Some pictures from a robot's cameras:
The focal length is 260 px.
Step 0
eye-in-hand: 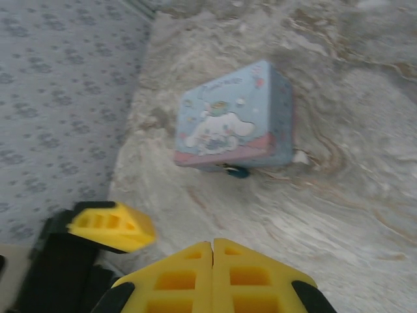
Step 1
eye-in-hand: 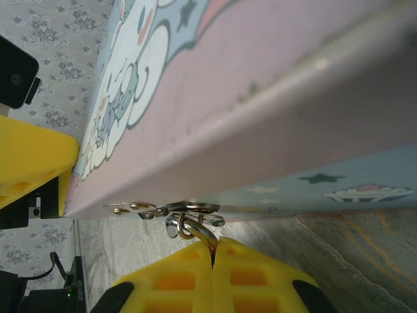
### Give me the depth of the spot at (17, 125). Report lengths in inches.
4.7 inches

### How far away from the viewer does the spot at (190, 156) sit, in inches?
1.5 inches

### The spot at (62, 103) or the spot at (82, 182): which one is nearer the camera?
the spot at (82, 182)

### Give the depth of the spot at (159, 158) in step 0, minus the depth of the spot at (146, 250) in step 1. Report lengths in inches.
13.8 inches

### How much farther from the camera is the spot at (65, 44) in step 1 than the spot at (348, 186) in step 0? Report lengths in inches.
10.0 inches

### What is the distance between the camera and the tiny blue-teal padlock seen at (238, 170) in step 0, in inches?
15.0 inches

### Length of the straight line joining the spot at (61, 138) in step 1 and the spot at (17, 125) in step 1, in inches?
0.8 inches

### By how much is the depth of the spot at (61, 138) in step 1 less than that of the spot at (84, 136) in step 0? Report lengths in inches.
22.2 inches

